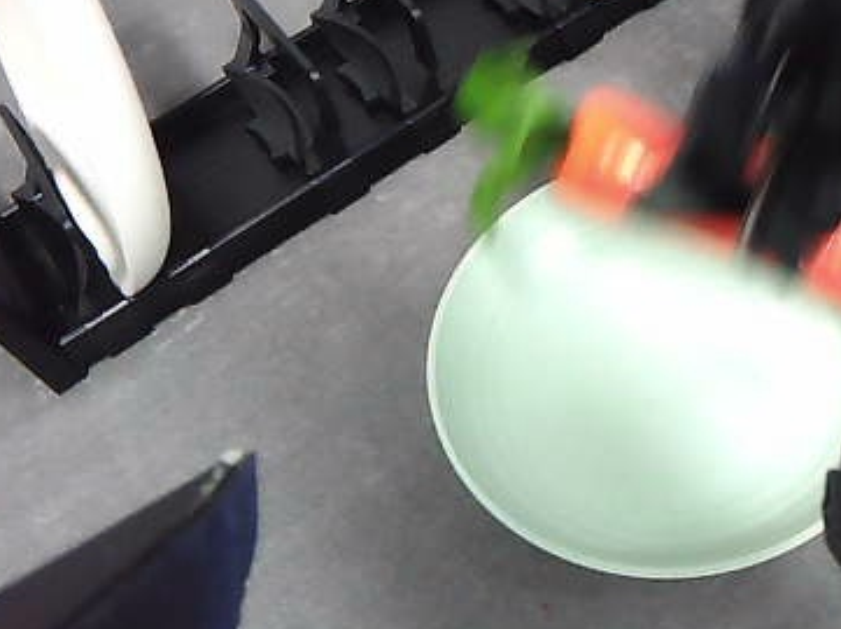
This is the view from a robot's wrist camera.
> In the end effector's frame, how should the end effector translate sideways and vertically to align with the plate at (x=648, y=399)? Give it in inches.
Right: 1.7 inches / down: 5.4 inches.
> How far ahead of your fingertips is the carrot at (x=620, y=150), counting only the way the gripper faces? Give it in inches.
About 6.5 inches.
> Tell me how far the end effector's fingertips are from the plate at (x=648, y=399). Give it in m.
About 0.319 meters.
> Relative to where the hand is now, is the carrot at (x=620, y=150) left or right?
Right.
